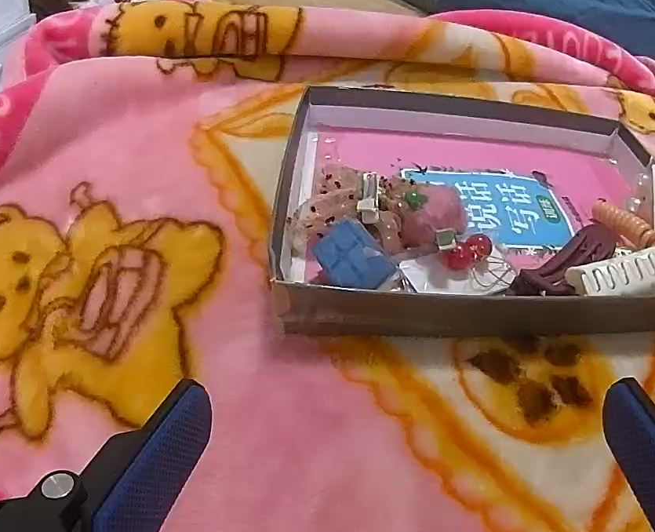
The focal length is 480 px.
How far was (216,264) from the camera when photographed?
0.295m

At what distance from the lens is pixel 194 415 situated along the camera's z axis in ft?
0.354

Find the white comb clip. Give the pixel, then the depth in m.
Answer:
(631, 275), 0.240 m

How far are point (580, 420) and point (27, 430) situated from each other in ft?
0.944

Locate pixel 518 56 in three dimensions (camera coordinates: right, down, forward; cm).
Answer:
(21.4, -24.5, 49.0)

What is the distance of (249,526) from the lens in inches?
7.01

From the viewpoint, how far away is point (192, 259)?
0.296m

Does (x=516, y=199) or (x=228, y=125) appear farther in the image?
(x=228, y=125)

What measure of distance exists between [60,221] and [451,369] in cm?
29.1

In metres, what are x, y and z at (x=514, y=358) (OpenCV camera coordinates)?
(0.101, 0.052, 0.247)

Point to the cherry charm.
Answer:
[468, 252]

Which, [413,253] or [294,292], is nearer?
[294,292]

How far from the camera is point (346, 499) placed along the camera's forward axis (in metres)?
0.190

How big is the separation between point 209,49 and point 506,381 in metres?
0.419

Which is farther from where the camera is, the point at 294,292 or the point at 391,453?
the point at 294,292

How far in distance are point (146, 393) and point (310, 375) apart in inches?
3.29

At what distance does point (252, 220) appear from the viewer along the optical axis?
0.325 metres

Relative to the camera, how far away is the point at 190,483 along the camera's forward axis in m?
0.189

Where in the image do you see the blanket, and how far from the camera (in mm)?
(325, 460), 205 mm

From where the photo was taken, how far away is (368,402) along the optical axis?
8.95 inches
